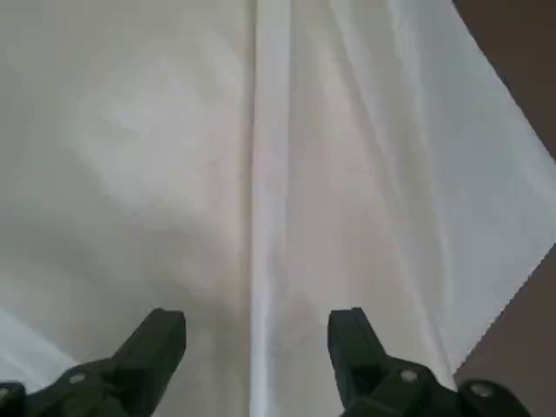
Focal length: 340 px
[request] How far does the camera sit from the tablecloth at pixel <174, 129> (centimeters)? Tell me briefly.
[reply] The tablecloth at pixel <174, 129> has a depth from the camera of 19.8 cm.
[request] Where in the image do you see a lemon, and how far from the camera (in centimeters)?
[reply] This image doesn't seem to have a lemon in it.
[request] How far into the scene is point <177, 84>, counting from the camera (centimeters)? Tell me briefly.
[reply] The z-distance from the camera to point <177, 84> is 19.7 cm.
